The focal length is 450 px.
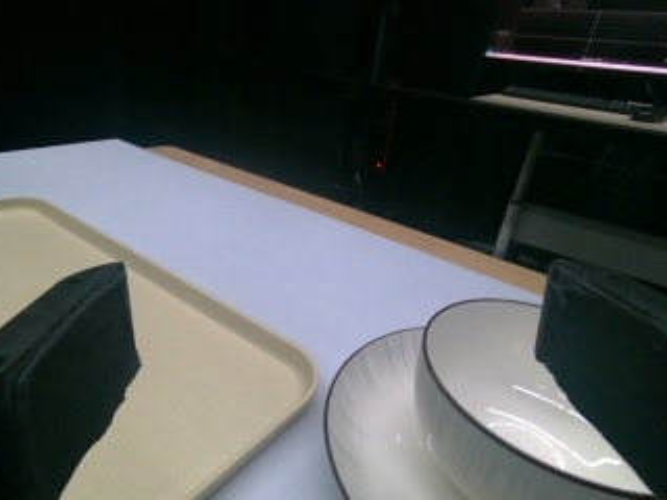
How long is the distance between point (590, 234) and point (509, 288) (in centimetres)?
138.6

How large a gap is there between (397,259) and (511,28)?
142.9cm

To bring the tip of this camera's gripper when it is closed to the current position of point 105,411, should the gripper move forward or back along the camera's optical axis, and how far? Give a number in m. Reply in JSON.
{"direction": "back", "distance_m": 0.038}

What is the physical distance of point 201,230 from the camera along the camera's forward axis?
449mm

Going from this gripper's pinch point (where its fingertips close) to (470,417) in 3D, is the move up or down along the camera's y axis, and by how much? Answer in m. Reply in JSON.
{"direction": "down", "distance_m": 0.053}

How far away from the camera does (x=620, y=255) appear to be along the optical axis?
1.587 m

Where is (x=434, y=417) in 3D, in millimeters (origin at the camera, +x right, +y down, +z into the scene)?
(39, 66, 181)

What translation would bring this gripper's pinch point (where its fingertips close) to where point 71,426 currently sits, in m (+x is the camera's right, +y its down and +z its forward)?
(-0.038, 0.020, -0.048)

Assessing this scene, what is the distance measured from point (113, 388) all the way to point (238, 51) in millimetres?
1630

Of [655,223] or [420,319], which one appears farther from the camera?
[655,223]

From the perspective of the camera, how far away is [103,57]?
107.8 cm

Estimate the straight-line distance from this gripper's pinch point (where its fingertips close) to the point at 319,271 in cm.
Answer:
28.9

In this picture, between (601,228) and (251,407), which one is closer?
(251,407)

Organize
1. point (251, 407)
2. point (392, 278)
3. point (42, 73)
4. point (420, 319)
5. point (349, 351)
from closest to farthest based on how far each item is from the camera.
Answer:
point (251, 407) → point (349, 351) → point (420, 319) → point (392, 278) → point (42, 73)

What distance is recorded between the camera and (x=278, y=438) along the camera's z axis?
0.752 feet

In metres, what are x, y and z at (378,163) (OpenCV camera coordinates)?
(0.202, -0.400, 2.124)

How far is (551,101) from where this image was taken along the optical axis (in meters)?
1.376

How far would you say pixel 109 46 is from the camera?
1.086 metres

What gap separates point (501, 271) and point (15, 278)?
0.453 metres

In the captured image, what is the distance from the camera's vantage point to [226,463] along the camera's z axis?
197 millimetres

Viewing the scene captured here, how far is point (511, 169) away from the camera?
1.706 meters

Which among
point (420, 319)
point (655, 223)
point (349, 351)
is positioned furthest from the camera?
point (655, 223)

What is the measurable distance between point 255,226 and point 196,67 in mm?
1107

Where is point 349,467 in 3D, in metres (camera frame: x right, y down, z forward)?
(0.007, 0.096, 0.201)

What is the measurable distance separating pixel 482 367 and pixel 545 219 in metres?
1.592

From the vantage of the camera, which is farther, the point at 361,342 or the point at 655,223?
the point at 655,223

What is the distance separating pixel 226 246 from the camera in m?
0.421
